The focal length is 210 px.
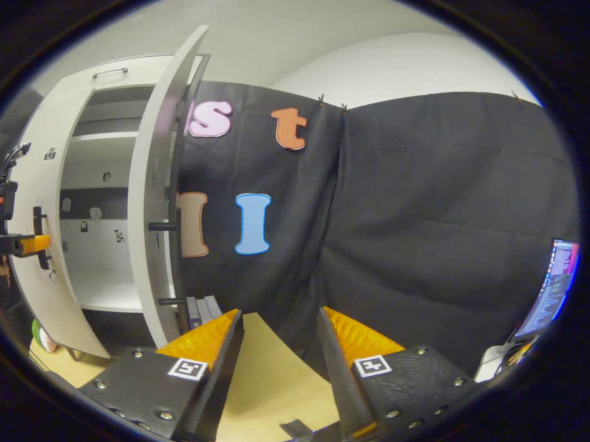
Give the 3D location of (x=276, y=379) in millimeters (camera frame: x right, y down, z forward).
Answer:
(-13, 171, 136)

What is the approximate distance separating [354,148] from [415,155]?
0.318ft

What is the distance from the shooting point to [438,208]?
0.187 m

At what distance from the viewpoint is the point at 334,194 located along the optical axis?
11.85 inches

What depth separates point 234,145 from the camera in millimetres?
229

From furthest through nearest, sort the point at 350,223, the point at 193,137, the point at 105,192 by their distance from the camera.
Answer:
1. the point at 350,223
2. the point at 193,137
3. the point at 105,192

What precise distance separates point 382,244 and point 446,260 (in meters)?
0.089

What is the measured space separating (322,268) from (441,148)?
0.264 m

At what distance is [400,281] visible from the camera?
0.218 metres

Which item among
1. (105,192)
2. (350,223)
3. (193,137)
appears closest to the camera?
(105,192)

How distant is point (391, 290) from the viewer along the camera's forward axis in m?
0.229

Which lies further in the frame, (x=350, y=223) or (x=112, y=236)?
(x=350, y=223)

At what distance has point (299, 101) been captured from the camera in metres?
0.259

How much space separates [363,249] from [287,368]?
19.4cm

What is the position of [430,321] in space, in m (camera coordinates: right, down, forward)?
(0.168, 0.133, 0.176)

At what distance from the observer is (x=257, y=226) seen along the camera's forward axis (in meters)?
0.259

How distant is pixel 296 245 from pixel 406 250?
15.2cm

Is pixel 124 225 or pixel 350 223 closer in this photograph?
pixel 124 225

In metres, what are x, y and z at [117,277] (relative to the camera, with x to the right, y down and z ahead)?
(-0.196, 0.070, 0.153)

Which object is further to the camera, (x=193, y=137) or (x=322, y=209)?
(x=322, y=209)

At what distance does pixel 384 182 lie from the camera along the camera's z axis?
24.3 centimetres

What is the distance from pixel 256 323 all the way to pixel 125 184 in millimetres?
254

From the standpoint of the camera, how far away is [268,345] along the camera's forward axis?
0.620 feet
